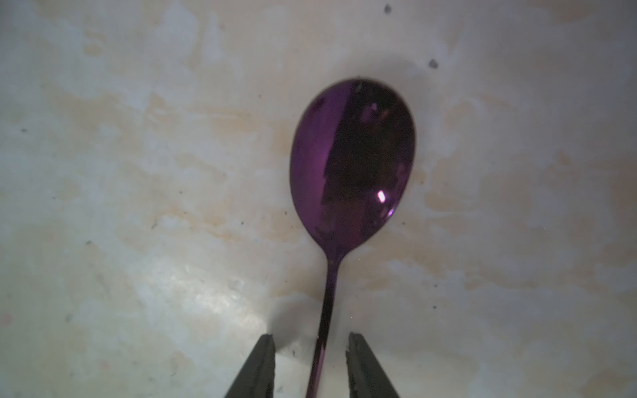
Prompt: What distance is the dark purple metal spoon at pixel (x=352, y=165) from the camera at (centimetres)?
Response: 7.4 cm

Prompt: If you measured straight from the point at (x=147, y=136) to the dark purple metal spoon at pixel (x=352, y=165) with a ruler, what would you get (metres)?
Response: 0.076 m

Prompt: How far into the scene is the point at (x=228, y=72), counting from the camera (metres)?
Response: 0.079 m

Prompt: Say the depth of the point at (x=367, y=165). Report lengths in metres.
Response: 0.074 m

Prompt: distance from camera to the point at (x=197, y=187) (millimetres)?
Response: 86 mm

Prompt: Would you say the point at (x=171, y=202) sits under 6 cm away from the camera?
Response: nope

